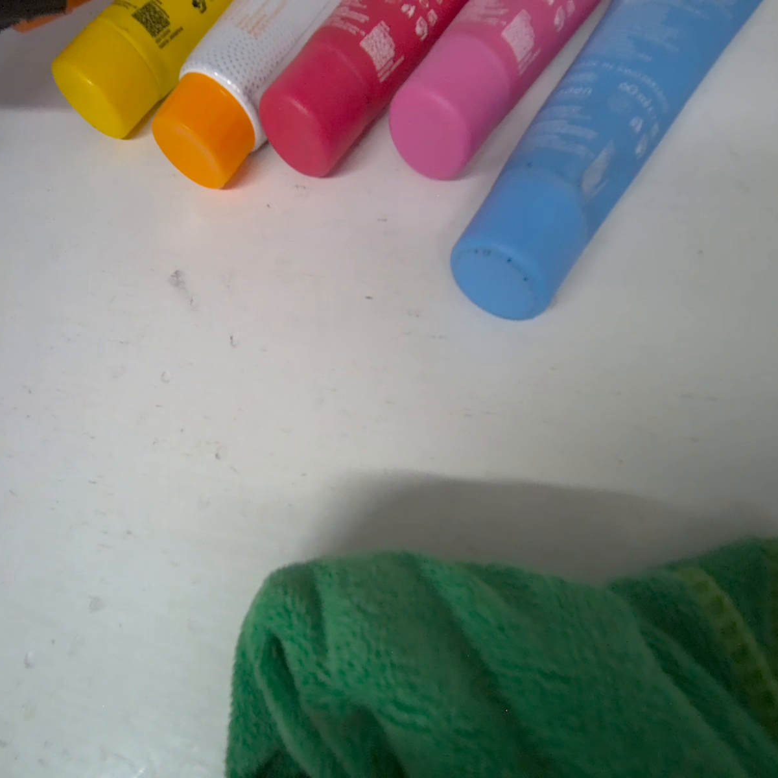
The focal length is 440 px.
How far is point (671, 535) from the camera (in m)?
0.099
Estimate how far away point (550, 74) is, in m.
0.138
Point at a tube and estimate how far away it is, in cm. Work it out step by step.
Position in the image: (652, 50)
Opposite edges: (546, 102), (641, 168)
Size in the image = sqrt((641 - 546)^2 + (168 - 102)^2) = 116 px
Real size: about 2.9 cm
Distance = focal length * real size / size in the image = 440 * 2.9 / 116 = 11.0 cm
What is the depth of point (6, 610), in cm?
11.6
